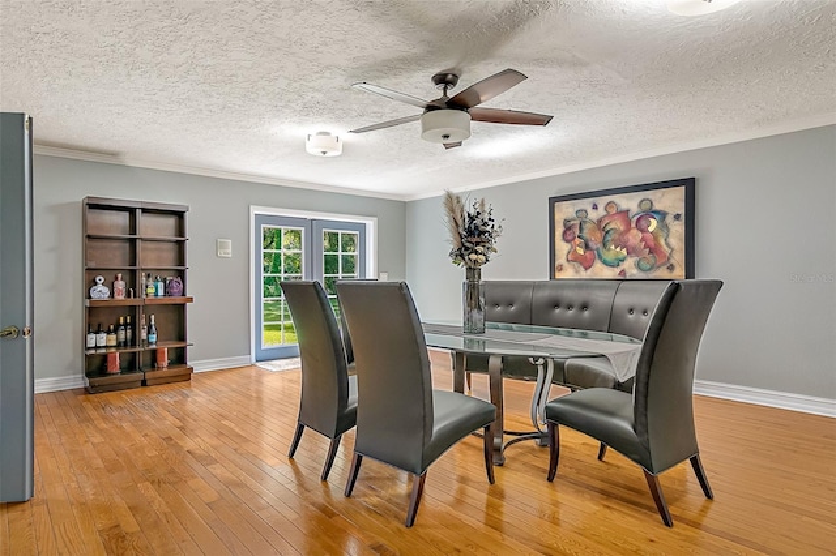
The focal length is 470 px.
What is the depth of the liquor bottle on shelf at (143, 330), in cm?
460.5
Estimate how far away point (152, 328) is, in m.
4.678
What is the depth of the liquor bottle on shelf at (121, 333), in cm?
452.0
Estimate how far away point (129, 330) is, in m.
4.598
